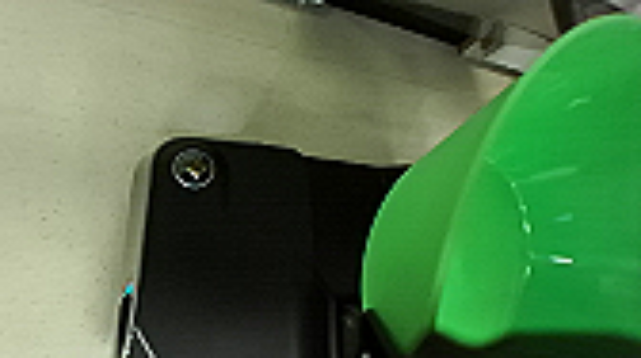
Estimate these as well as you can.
| viewer distance to the lime-green bowl at pixel 536,211 | 7.0 inches. |
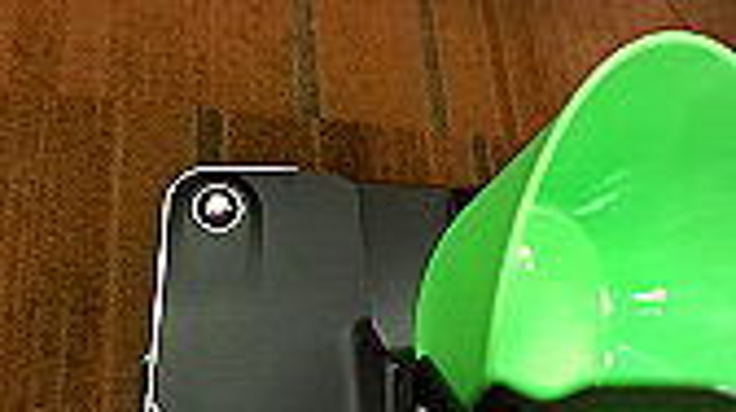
| viewer distance to the spot at 545,212 | 6.8 inches. |
